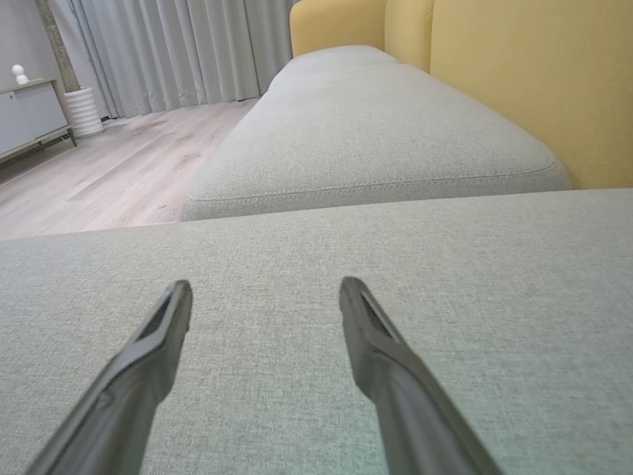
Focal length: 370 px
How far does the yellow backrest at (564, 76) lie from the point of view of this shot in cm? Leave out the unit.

57.0

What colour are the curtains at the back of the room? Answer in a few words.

Light grey

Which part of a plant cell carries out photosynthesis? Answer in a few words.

The chloroplast

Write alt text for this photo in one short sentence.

A gripper's two fingers reach over a grey-cushioned sofa in a living room with curtains and a wooden floor.

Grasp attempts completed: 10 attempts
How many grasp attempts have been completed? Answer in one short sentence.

10 grasp attempts have been completed.

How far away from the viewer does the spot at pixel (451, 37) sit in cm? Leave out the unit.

112.2

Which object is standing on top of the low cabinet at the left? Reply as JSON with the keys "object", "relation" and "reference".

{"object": "small white rounded ornament", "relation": "on", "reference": "low cabinet"}

